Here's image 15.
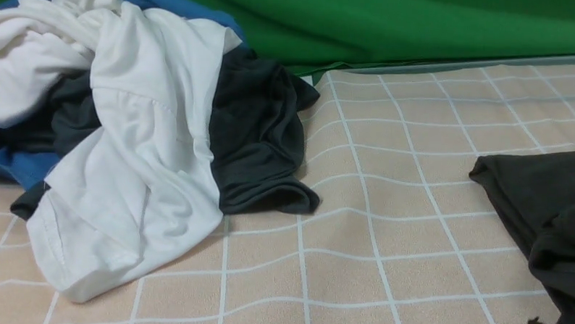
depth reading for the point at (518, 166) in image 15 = 44 centimeters.
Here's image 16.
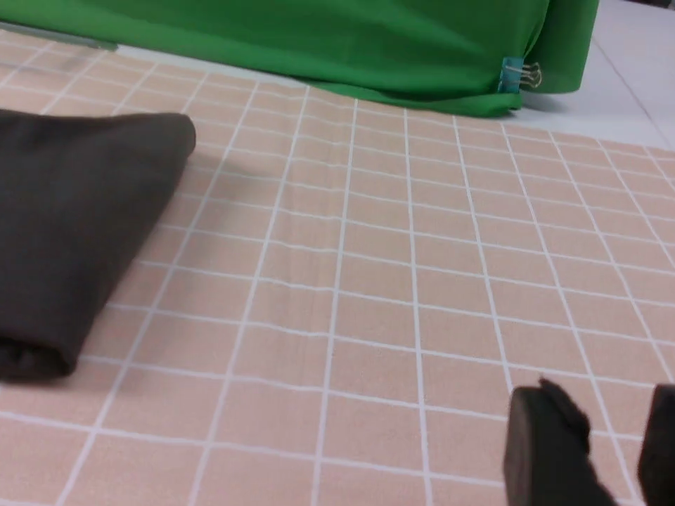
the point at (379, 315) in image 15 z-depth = 34 centimeters.
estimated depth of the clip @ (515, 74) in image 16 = 72 centimeters.
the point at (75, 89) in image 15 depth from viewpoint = 50 centimeters.
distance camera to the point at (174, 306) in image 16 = 36 centimeters.
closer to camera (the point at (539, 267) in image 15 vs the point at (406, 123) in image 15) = The point at (539, 267) in image 15.
